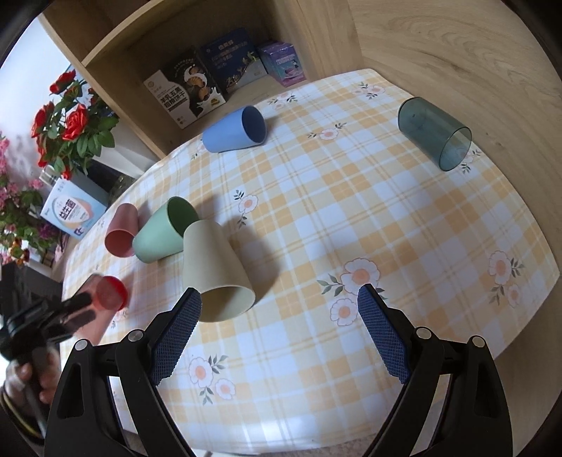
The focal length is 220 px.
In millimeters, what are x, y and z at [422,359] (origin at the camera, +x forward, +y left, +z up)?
(54, -50, -44)

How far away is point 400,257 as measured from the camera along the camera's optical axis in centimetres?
19.3

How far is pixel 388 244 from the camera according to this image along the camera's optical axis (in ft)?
0.670

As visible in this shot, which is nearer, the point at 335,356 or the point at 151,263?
the point at 335,356

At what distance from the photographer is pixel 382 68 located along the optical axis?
12.83 inches

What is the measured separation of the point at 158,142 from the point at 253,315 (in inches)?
18.03

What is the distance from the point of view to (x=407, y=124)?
8.80 inches

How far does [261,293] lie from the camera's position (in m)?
0.231

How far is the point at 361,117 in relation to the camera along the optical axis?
1.002ft

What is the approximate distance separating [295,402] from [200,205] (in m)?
0.308

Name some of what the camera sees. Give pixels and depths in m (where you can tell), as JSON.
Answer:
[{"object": "cream cup", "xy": [216, 269], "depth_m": 0.191}, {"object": "clear dark grey cup", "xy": [434, 134]}, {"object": "blue-white box", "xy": [72, 213]}]

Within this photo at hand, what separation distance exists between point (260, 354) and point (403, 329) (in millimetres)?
169

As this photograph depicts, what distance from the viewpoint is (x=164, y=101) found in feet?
1.644

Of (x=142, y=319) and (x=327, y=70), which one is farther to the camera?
(x=327, y=70)

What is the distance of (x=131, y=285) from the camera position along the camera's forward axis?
321 mm

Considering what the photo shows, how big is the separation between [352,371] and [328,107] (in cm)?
40.4

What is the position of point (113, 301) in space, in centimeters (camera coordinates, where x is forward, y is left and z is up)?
(28.1, 28.1, -11.7)

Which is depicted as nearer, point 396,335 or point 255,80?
point 396,335
